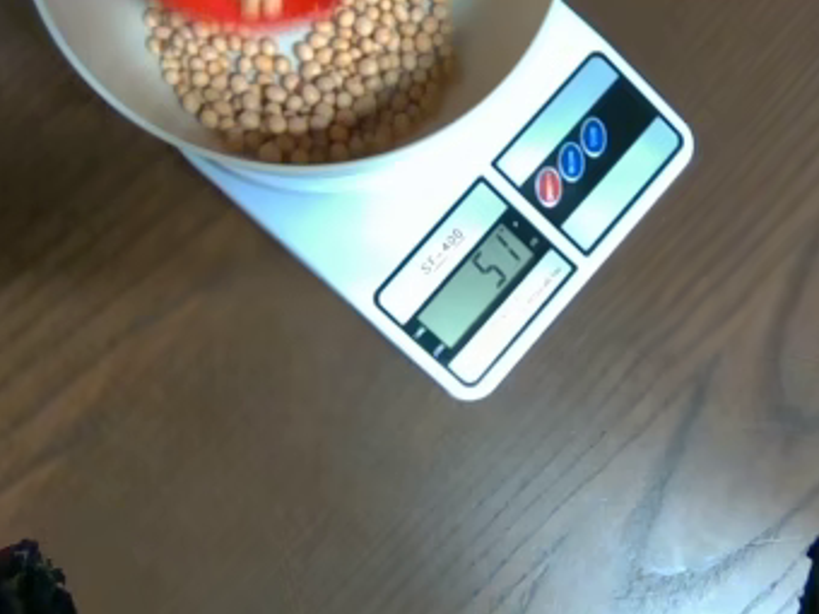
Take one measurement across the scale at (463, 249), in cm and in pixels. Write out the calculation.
True span ≈ 15.1 cm
Opposite edges: (331, 285), (575, 12)
Span in the image = √((575 − 331)² + (285 − 12)²) = 366 px
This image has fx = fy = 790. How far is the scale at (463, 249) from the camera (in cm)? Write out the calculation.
Distance = focal length × true span / span in the image = 790 × 15.1 / 366 = 32.6 cm
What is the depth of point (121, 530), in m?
0.31
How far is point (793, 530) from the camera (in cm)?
33.9
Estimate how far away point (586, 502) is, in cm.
33.1
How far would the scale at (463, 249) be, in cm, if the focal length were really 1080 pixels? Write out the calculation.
Distance = focal length × true span / span in the image = 1080 × 15.1 / 366 = 44.6 cm
